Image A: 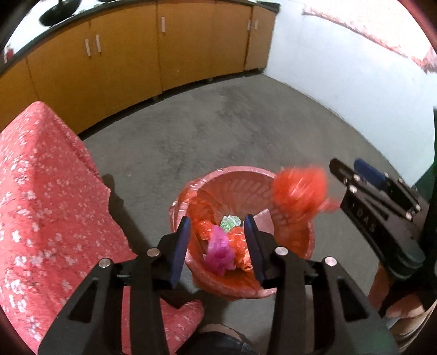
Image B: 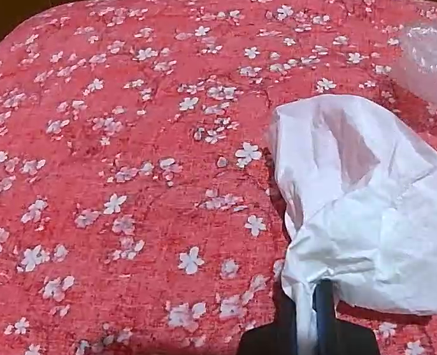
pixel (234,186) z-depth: 16.0 cm
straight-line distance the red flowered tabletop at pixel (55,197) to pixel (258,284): 9.7 cm
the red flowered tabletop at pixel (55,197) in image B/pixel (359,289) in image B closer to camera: Pixel (359,289) in image B
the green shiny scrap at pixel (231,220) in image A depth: 49.3 cm
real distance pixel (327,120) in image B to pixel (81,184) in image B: 10.8 cm
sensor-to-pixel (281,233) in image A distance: 38.6 cm
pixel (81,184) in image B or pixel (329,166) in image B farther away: Pixel (81,184) in image B
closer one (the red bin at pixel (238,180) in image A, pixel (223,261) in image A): Pixel (223,261) in image A
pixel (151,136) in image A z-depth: 84.0 cm
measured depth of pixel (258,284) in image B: 13.0 cm
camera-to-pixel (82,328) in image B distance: 12.3 cm
